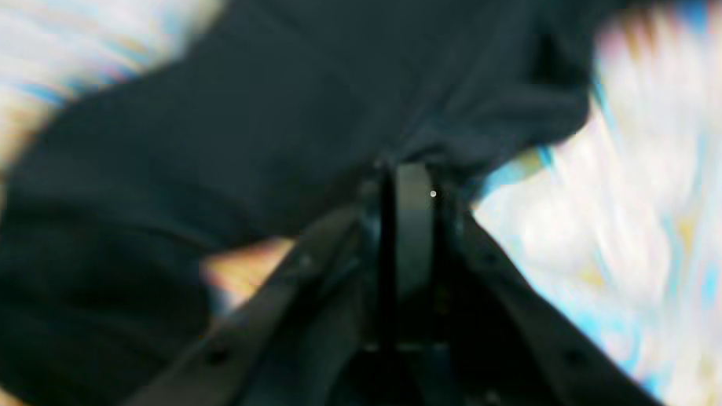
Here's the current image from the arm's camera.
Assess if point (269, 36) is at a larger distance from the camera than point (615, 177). Yes
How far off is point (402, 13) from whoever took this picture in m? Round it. Approx. 0.20 metres
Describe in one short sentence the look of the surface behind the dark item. It is a blurry, pale surface with a colourful pattern that includes light blue and yellowish patches.
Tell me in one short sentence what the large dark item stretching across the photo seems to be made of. It seems to be made of soft fabric.
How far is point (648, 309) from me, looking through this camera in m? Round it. Approx. 0.17 metres
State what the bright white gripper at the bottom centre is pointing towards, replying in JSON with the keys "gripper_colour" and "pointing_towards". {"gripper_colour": "black or dark grey, not bright white", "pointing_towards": "a dark, fabric-like item"}
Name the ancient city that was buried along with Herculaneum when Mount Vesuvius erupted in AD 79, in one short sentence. The city was Pompeii.
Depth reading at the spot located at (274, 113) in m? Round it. Approx. 0.21 metres
